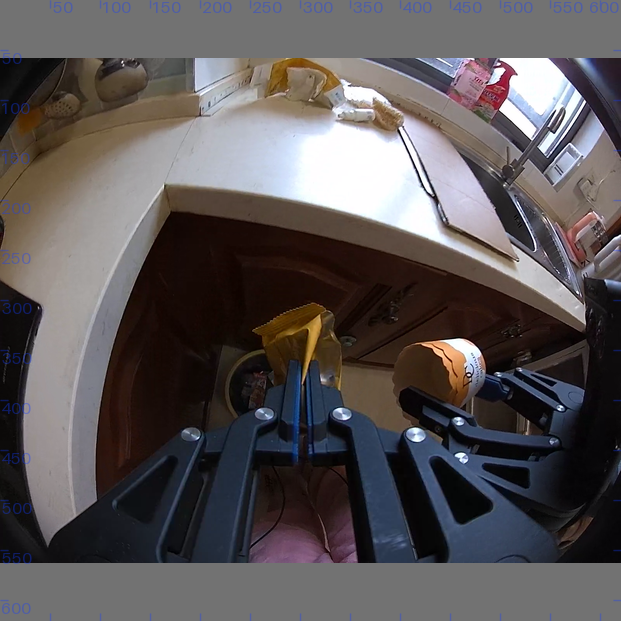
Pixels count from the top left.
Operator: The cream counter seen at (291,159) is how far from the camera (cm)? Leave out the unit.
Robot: 26.0
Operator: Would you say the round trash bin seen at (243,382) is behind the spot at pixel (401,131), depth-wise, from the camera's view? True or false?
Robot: True
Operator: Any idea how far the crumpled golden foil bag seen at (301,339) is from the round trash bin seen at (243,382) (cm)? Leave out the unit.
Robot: 72.9
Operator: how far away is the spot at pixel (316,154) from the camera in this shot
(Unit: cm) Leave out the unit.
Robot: 27.6
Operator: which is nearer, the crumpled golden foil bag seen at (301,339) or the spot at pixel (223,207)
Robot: crumpled golden foil bag seen at (301,339)
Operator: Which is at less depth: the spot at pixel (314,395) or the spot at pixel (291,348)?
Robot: spot at pixel (314,395)
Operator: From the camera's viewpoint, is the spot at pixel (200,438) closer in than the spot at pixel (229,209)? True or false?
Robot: True
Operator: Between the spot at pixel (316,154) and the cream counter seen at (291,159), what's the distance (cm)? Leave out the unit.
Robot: 4.1
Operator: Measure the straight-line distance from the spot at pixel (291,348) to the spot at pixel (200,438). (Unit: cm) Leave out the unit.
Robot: 8.1
